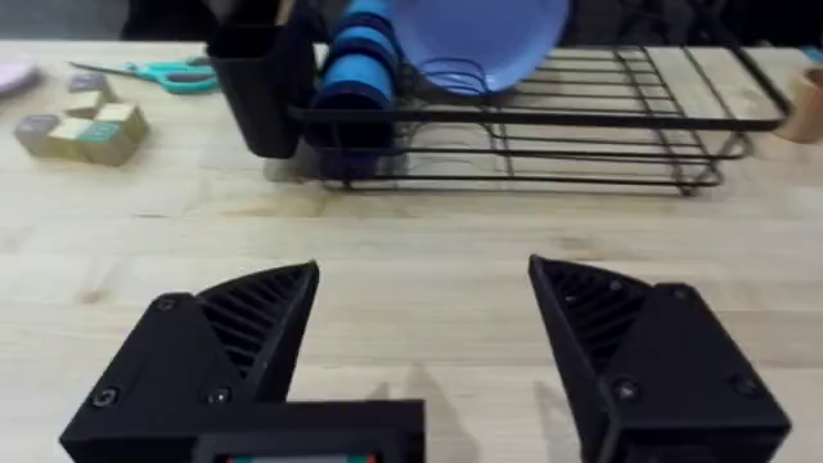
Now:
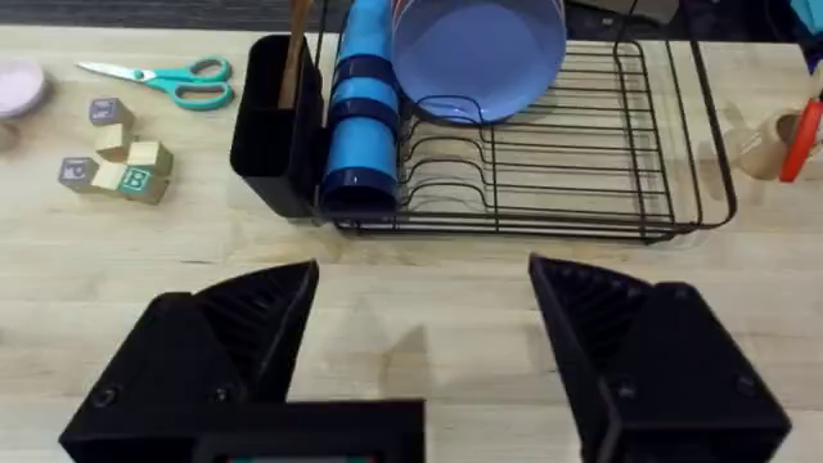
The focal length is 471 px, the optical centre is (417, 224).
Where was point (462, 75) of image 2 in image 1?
[461, 38]
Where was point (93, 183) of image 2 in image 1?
[50, 134]
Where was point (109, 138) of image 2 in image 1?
[82, 101]
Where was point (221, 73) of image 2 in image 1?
hidden
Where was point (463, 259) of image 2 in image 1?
[471, 211]
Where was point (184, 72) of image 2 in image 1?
[177, 64]
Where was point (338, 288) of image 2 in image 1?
[320, 241]
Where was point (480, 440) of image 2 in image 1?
[507, 411]
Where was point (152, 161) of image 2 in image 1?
[123, 118]
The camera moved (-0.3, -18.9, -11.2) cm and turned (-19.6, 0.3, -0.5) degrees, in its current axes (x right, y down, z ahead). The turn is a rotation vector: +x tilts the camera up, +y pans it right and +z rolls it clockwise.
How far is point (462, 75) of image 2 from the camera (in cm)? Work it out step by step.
Match in image 1: (461, 38)
Lens distortion: small
Without the rotation = (461, 38) rotated by (19.6, -0.3, 0.5) degrees = (471, -187)
Disparity in y = -187 - 75 = -262 px
Pixels from centre = -187 - 224 = -411 px
Depth = (focal length * move down - pixels from centre * move ahead) / disparity = (471 * (-18.9) - (-411) * (-11.2)) / (-262) = (-8901.9 - 4603.2) / (-262) = -13505.1 / (-262) = 51.5 cm
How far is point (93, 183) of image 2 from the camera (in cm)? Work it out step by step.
Match in image 1: (50, 134)
Lens distortion: small
Without the rotation = (50, 134) rotated by (19.6, -0.3, 0.5) degrees = (-4, -57)
Disparity in y = -57 - 183 = -240 px
Pixels from centre = -57 - 224 = -281 px
Depth = (focal length * move down - pixels from centre * move ahead) / disparity = (471 * (-18.9) - (-281) * (-11.2)) / (-240) = (-8901.9 - 3147.2) / (-240) = -12049.1 / (-240) = 50.2 cm
